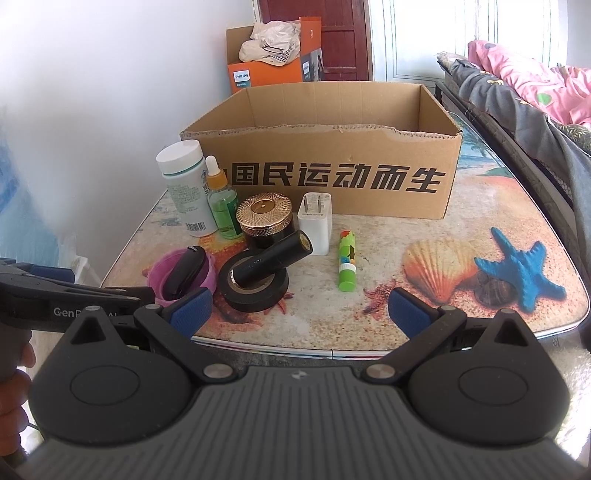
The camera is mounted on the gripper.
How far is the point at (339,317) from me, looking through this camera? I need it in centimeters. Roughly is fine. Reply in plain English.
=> Around 22 cm.
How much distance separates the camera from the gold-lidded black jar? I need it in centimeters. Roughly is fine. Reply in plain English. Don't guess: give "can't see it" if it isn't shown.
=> Estimated at 26 cm.
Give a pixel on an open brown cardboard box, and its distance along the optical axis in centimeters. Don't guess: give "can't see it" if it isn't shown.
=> (332,177), 29 cm
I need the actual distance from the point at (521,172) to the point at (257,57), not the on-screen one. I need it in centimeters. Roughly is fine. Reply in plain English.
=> 130 cm or so.
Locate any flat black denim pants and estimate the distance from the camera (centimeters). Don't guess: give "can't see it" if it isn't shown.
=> can't see it
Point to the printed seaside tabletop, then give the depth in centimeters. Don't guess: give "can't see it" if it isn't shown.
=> (462,236), 27 cm
